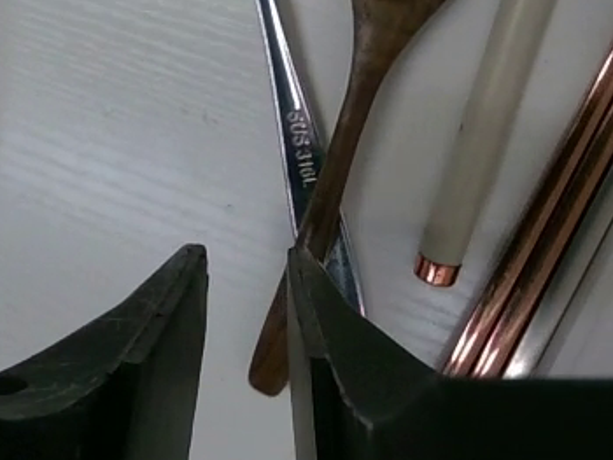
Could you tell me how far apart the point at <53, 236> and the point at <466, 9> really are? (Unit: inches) 5.2 in
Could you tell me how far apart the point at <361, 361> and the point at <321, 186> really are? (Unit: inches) 3.5 in
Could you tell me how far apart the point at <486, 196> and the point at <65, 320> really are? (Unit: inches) 5.1 in
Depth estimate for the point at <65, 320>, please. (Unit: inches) 8.3 in
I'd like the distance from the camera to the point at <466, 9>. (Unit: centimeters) 15.5 cm
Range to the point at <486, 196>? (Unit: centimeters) 17.0 cm
